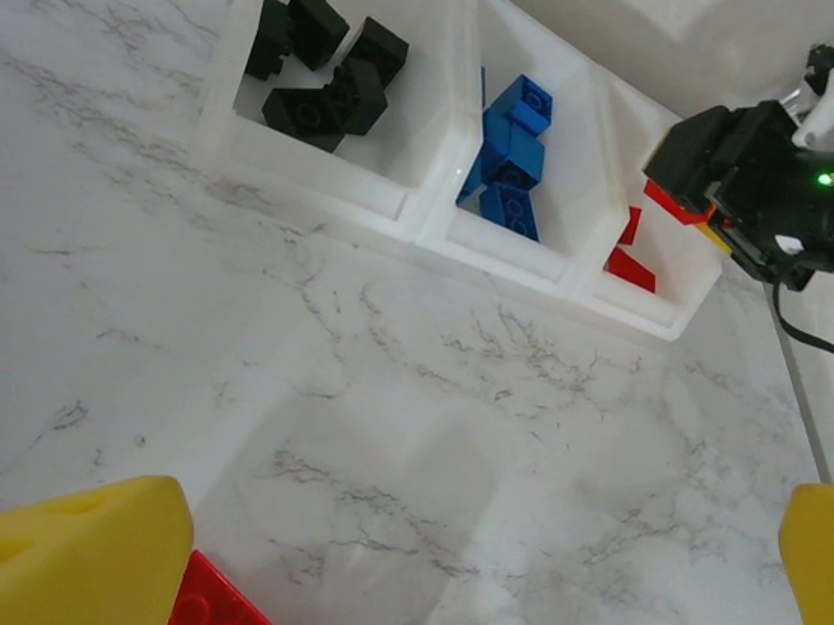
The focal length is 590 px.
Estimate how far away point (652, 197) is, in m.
0.38
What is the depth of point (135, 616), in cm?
8.1
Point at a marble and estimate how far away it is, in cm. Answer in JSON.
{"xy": [475, 487], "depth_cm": 33.1}
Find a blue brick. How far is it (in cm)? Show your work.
Pixel: (526, 101)
Endpoints: (505, 90), (551, 121)
Size in the image = √((551 - 505)² + (121 - 90)²) = 55 px
Real size ≈ 4.1 cm
Distance = focal length × real size / size in the image = 590 × 4.1 / 55 = 44.0 cm
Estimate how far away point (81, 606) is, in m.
0.07
